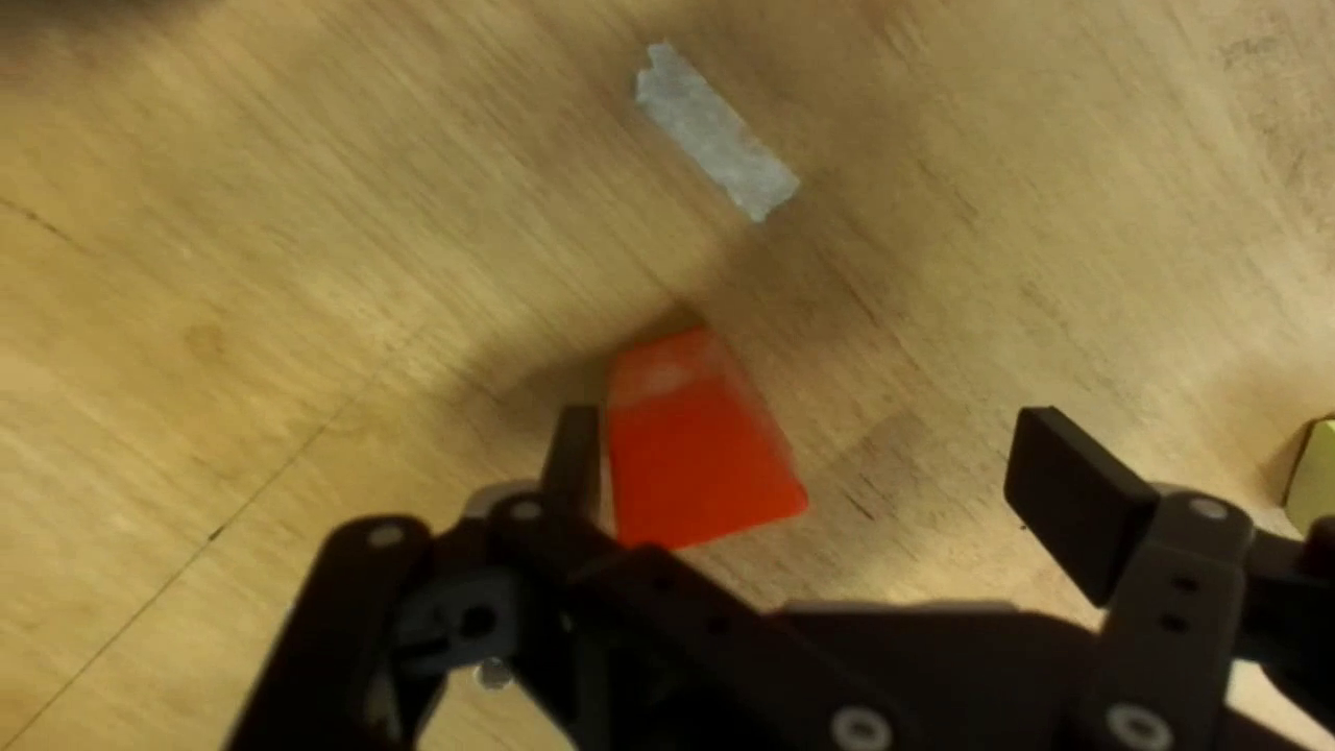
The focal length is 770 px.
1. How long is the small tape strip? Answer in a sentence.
Measured along its longest side, the small tape strip is about 4.1cm.
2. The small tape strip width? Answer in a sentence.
The small tape strip is approximately 1.4cm in width.
